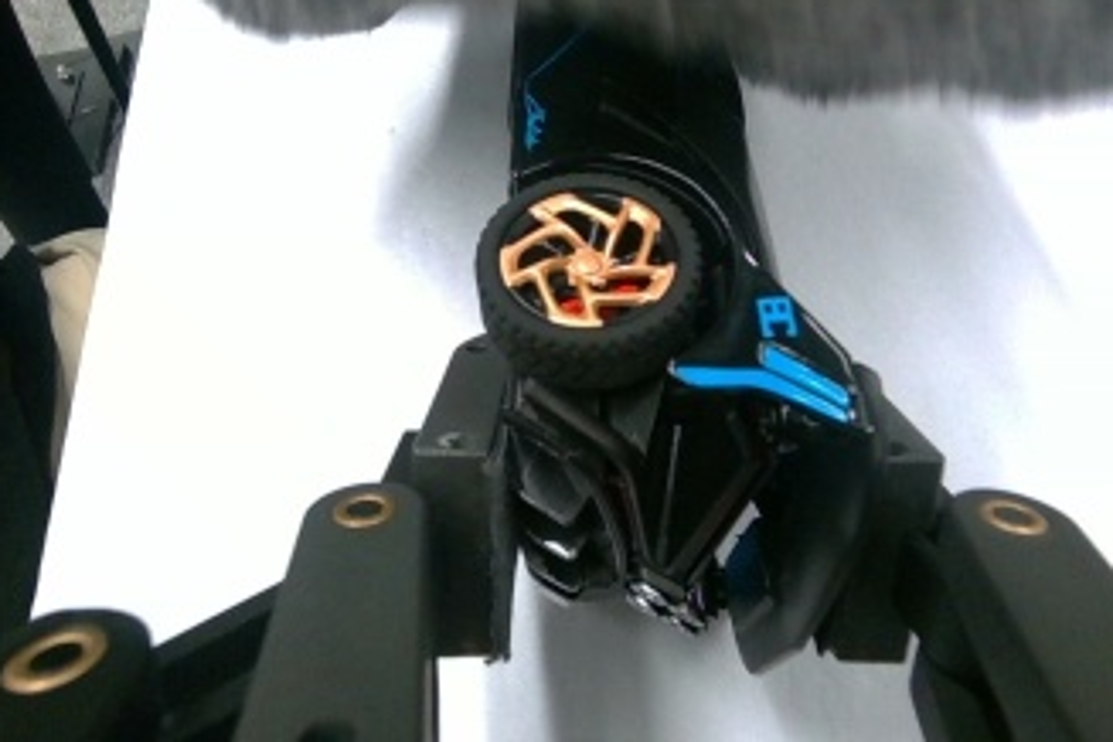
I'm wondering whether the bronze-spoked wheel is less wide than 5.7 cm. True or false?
True.
